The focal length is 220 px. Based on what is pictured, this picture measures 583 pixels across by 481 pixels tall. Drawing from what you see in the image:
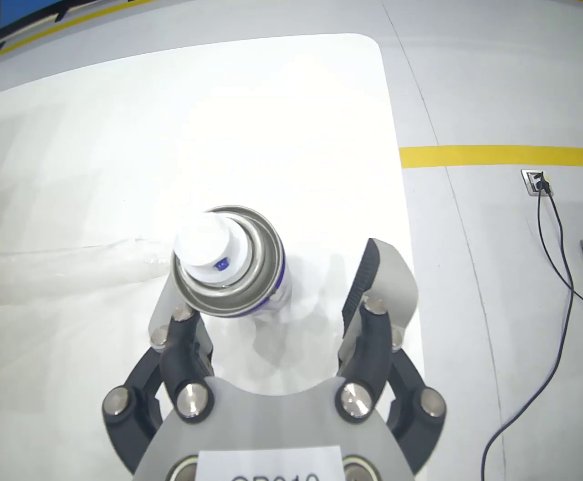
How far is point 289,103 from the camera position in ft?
0.73

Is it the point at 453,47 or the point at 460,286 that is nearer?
the point at 460,286

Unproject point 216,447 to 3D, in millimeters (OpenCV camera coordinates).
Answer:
(-16, 47, 49)

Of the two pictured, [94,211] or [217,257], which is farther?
[94,211]

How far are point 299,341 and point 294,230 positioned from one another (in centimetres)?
8.3

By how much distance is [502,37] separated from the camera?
1129 mm

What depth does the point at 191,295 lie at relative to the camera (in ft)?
0.26

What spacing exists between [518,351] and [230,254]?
103.7 cm

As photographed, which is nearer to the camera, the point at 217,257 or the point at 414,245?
the point at 217,257

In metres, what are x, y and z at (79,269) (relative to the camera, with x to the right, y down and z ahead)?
(-0.181, 0.025, 0.187)

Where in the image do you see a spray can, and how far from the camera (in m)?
(228, 268), 0.067 m

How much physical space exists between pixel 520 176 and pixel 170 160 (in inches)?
51.30

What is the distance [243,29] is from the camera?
4.062 ft

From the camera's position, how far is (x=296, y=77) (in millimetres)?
235

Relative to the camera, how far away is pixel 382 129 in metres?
0.20

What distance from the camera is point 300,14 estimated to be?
124.7cm

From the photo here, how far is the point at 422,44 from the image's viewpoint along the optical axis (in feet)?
3.69

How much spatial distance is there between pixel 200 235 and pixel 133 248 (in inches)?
6.49

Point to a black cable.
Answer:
(571, 299)
